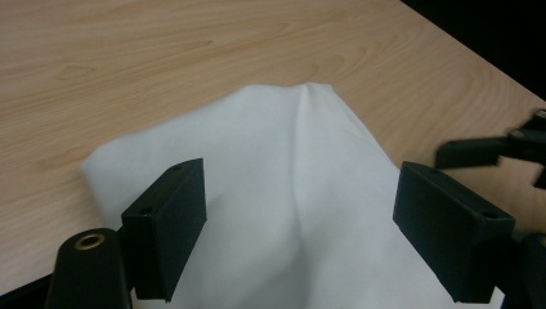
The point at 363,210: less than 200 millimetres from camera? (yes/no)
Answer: Yes
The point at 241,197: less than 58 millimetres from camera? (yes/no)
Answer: No
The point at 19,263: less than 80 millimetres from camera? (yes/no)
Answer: No
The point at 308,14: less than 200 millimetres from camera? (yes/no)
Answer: No
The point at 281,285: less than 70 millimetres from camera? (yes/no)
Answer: No
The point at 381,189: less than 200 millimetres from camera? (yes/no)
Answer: Yes
